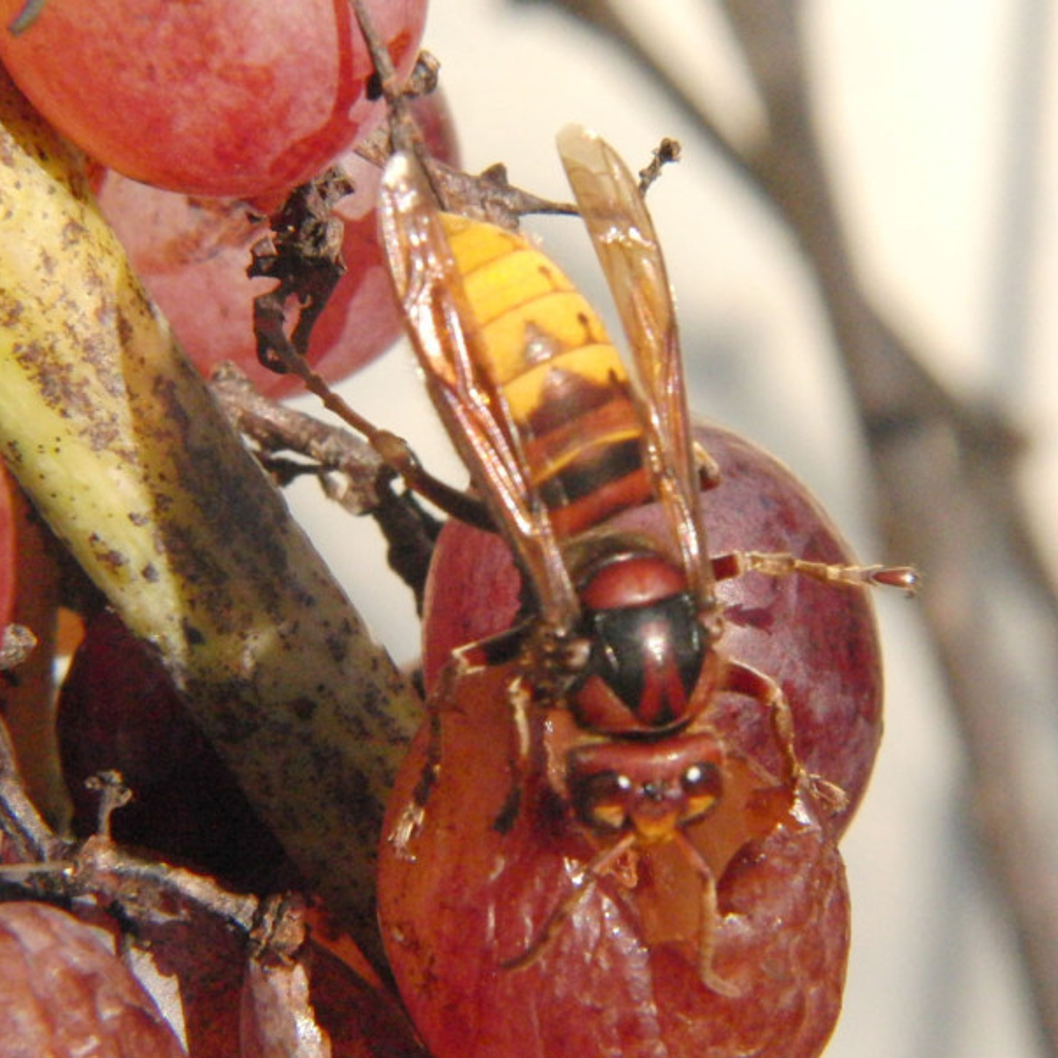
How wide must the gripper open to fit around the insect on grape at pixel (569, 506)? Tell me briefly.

Around 1.5 centimetres across.

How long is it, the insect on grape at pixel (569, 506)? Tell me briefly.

Maybe 3.2 centimetres.

